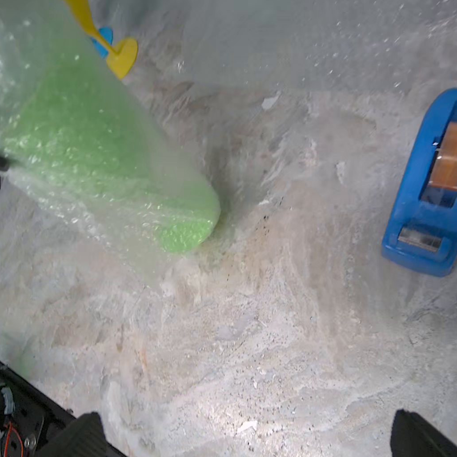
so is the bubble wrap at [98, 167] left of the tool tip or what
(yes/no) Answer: yes
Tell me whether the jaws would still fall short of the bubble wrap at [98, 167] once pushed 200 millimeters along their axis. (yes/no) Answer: no
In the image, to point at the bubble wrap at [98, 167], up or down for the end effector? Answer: up
